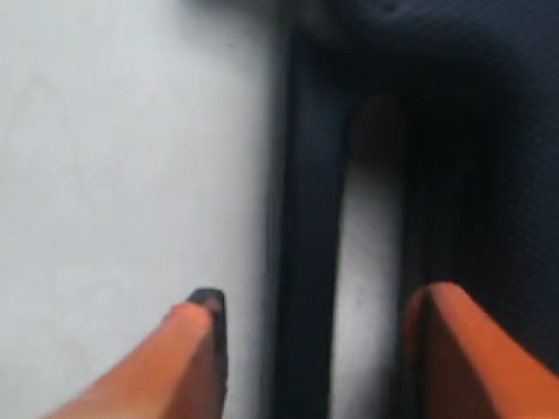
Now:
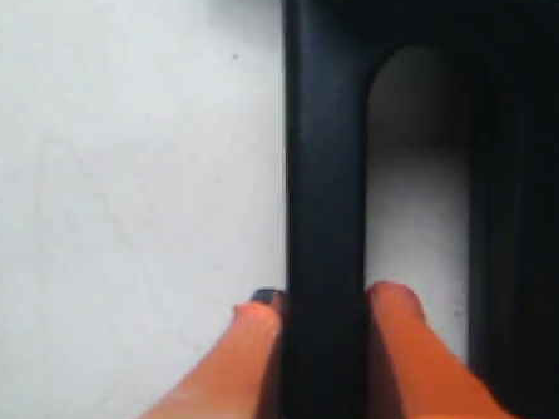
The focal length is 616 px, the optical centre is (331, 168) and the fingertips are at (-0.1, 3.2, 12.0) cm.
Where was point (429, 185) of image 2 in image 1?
[377, 198]
